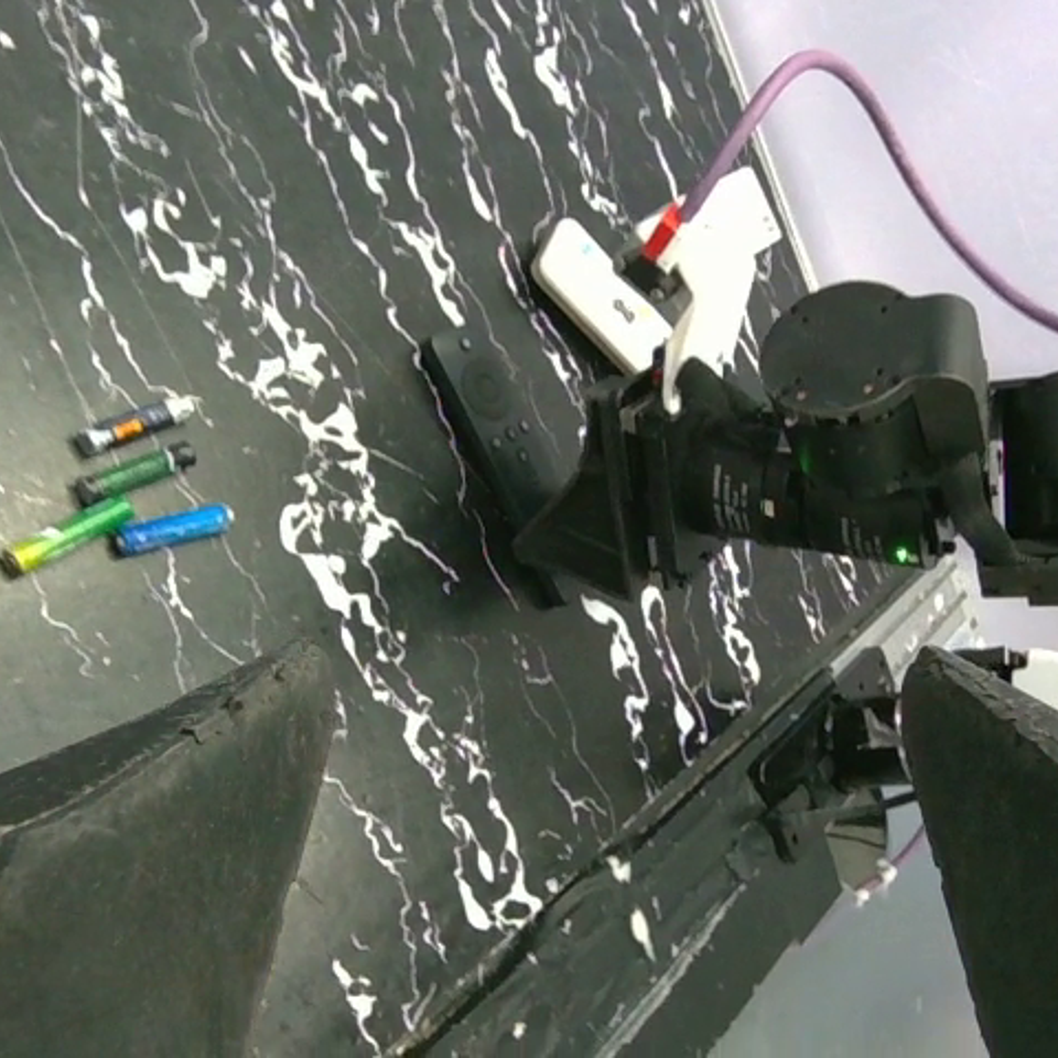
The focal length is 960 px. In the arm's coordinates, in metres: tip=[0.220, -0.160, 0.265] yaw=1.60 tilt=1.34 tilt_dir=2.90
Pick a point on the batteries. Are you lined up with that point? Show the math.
Batteries: at (126, 472)
Spot straight below the gripper: (37, 766)
Offset right in the picture ≈ 0.007 m
Offset up in the picture ≈ 0.103 m
Picture right, in the arm's axes = (cos(yaw), sin(yaw)) = (cos(1.60), sin(1.60)) = (-0.029, 1.000)
Picture up, in the arm's axes = (-sin(yaw), cos(yaw)) = (-1.000, -0.029)
Move = offset right × picture right + offset up × picture up = 0.007 × (-0.029, 1.000) + 0.103 × (-1.000, -0.029) = (-0.103, 0.004) m
New position = tip + move = (0.220, -0.160) + (-0.103, 0.004) = (0.117, -0.156) m
Length of the move = √((-0.103)² + 0.004²) = 0.103 m
Lined up (within 0.02 m)? 0.103 ≥ 0.02, so no
